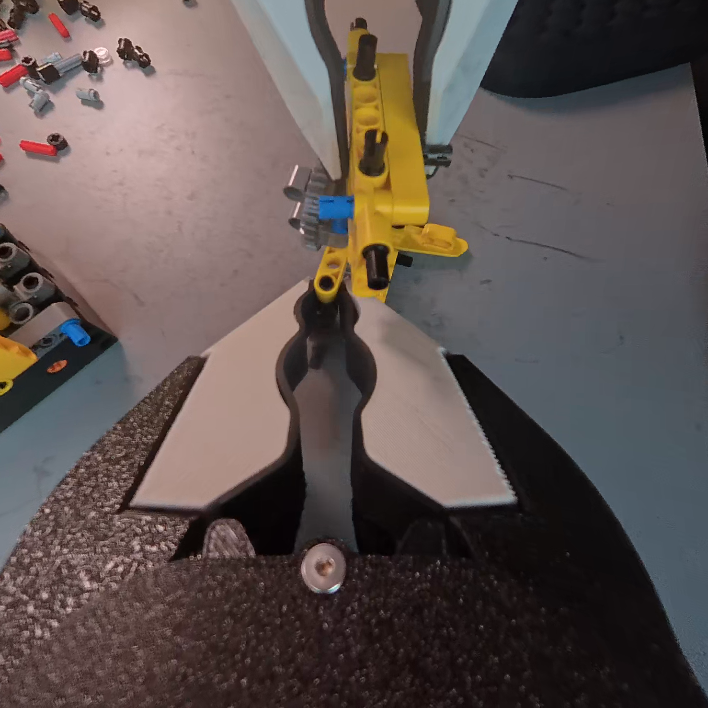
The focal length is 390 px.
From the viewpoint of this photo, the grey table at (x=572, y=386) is 171 millimetres away.
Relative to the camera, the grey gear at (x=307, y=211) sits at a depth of 108 millimetres.
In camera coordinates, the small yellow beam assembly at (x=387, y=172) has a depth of 83 millimetres.
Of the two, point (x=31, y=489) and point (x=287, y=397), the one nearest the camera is point (x=287, y=397).
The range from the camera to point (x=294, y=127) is 191 millimetres.
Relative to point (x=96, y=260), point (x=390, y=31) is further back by 52 millimetres.
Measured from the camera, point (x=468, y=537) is 63 millimetres away.
